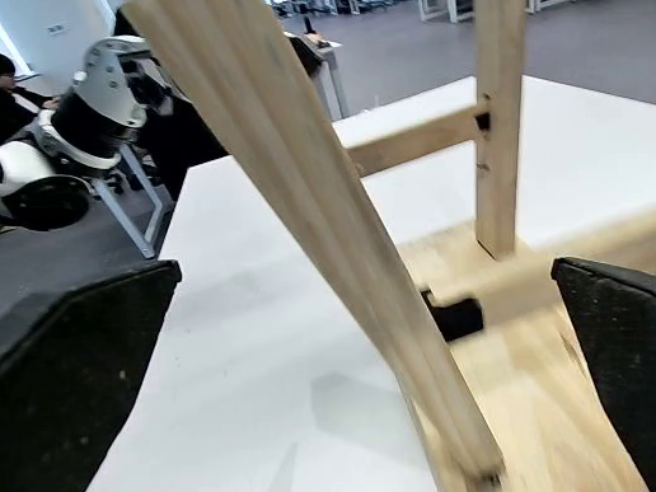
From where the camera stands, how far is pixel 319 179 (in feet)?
0.340

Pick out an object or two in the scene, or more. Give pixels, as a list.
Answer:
- slim crossbar (407, 137)

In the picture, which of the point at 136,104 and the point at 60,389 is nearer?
the point at 60,389

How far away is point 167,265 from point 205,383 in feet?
0.857

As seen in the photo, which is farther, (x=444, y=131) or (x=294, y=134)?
(x=444, y=131)

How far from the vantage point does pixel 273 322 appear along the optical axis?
0.357m

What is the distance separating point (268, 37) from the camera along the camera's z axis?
8.6cm

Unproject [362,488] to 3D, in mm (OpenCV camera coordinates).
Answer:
(20, 138, 219)

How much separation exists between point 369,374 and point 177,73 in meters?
0.240

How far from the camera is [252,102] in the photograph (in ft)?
0.305

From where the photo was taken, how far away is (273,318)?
1.187ft

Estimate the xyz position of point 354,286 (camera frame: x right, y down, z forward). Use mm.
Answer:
(9, 13, 123)

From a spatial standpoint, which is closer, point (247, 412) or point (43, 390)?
point (43, 390)

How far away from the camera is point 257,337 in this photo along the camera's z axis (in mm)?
348

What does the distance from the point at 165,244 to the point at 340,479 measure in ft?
1.433

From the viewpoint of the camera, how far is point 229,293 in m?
0.417

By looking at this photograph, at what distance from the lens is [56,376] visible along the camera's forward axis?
6.4 cm

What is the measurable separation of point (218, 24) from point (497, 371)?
9.43 inches
